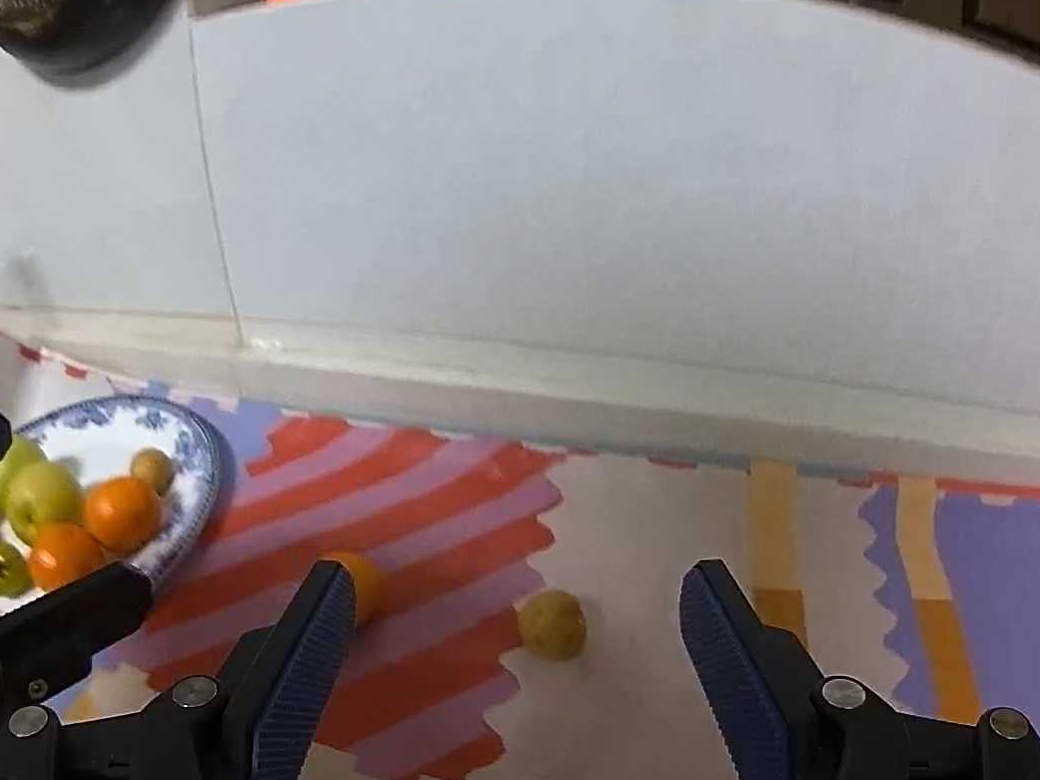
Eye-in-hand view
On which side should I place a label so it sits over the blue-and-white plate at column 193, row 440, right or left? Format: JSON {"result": "left"}
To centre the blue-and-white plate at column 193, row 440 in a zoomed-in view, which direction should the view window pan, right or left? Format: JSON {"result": "left"}
